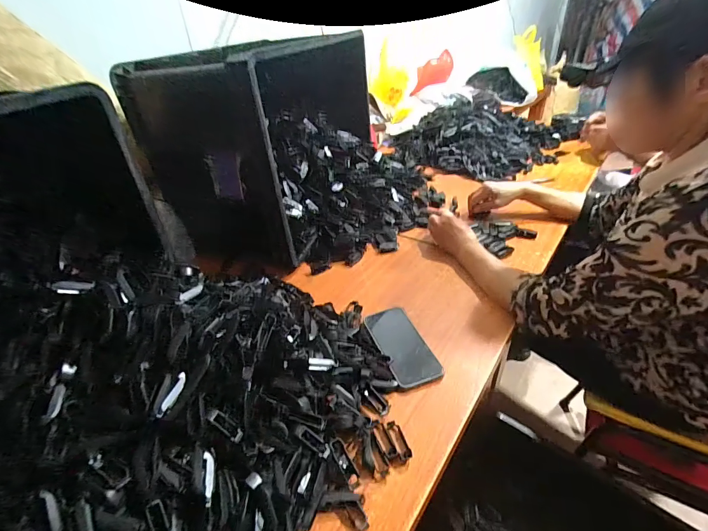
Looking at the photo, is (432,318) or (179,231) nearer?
(432,318)

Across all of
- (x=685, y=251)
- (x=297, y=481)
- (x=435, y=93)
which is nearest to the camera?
(x=297, y=481)

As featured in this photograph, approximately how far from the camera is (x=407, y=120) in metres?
1.539

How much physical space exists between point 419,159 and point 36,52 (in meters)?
1.031

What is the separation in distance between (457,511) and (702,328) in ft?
1.905

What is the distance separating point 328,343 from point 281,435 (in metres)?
0.149

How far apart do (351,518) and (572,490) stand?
613 millimetres

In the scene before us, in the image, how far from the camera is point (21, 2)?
2.501 ft

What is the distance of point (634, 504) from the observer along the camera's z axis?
2.317ft

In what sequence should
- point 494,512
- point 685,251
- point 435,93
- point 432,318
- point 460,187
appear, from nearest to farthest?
point 685,251 → point 432,318 → point 494,512 → point 460,187 → point 435,93

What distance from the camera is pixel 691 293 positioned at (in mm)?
509

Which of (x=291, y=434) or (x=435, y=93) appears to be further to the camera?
(x=435, y=93)

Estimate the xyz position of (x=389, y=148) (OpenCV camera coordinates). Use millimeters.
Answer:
(138, -450, 1423)

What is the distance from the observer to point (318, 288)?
75.6cm

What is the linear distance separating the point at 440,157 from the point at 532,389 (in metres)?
0.828

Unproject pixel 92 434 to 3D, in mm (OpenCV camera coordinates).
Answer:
(-280, 181, 395)

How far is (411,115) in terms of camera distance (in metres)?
1.562

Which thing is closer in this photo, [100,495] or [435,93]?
[100,495]

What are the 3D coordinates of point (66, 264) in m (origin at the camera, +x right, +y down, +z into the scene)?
(-0.417, -0.001, 0.535)

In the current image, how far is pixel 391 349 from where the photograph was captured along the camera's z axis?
597 mm

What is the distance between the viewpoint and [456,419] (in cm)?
50.6

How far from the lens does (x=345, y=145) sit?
106.8 cm

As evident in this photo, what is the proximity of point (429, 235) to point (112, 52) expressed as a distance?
2.945 ft
